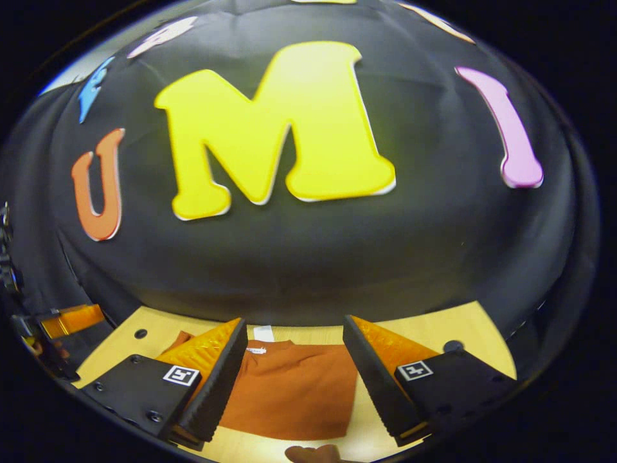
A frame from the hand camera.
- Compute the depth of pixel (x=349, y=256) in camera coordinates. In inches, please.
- Roughly 14.5in from the viewpoint.
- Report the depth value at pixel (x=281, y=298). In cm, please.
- It's roughly 43.3cm from the lens.
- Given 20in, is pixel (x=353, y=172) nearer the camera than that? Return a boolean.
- True
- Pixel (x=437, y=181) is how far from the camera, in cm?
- Looks like 30.0cm.
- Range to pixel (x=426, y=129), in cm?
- Pixel (x=426, y=129) sits about 26.4cm away.
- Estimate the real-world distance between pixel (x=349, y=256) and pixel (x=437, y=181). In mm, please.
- 223mm
